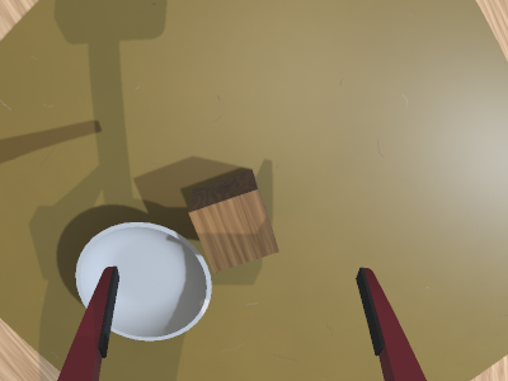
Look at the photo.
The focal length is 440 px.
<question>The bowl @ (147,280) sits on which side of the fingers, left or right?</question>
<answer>left</answer>
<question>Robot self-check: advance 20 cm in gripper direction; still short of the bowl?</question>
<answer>no</answer>
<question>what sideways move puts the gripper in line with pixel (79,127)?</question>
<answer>left: 8.9 cm</answer>
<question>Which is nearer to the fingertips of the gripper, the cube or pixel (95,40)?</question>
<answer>the cube</answer>
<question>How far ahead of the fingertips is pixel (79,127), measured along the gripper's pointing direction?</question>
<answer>12.7 cm</answer>
